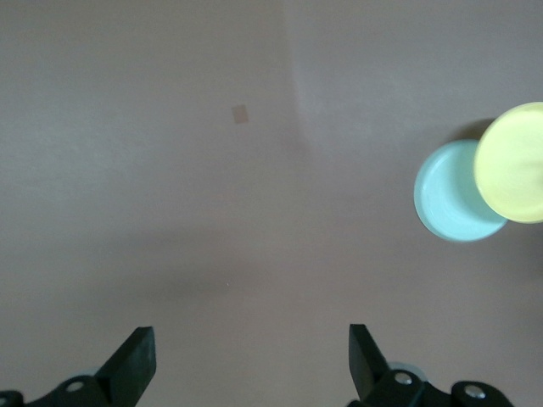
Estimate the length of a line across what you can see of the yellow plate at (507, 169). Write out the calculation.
Actual size ≈ 17.3 cm
Edges: (508, 111), (508, 218)
Size in pixels = 218 - 111 = 107 px
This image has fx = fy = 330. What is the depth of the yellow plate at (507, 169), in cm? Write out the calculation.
Depth = focal length · actual size / size in pixels = 330 · 17.3 / 107 = 53.4 cm
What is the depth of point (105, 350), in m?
0.627
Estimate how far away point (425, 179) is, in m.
0.556
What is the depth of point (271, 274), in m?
0.602
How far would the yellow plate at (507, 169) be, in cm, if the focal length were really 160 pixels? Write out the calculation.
Depth = focal length · actual size / size in pixels = 160 · 17.3 / 107 = 25.9 cm
